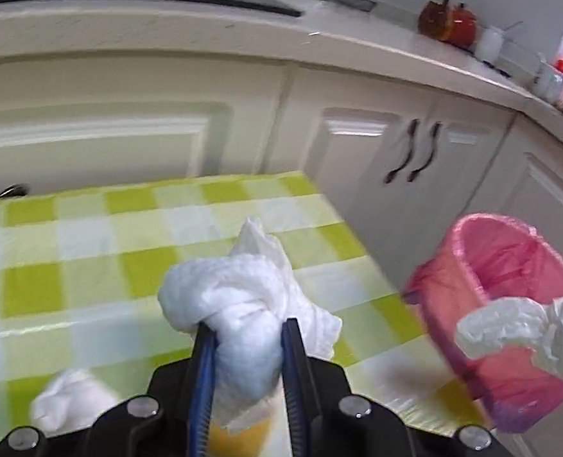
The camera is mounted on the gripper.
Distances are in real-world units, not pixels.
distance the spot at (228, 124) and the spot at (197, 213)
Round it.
12 centimetres
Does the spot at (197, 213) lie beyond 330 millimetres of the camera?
yep
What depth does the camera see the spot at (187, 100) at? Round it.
42 centimetres
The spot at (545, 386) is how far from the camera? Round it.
31 centimetres
